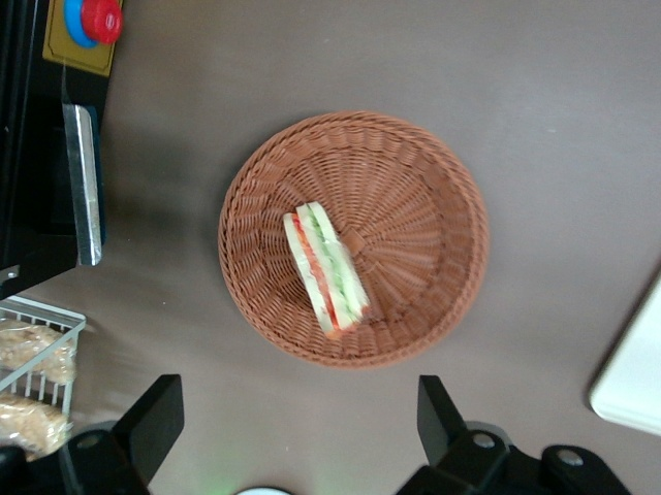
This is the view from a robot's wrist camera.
1. What's the depth to the spot at <541, 176>? [centimetres]
I'd say 45.6 cm.
2. Can you see the tray?
Yes.
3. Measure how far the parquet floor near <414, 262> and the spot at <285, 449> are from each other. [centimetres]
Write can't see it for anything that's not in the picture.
can't see it
4. How far back from the sandwich near <325, 268> is the spot at <234, 355> along the optical axis? [centimetres]
Write can't see it for anything that's not in the picture.
It's 13.6 cm farther away.
5. Can you tell how far the spot at <530, 295> is from the camera? [centimetres]
Roughly 50.0 cm.
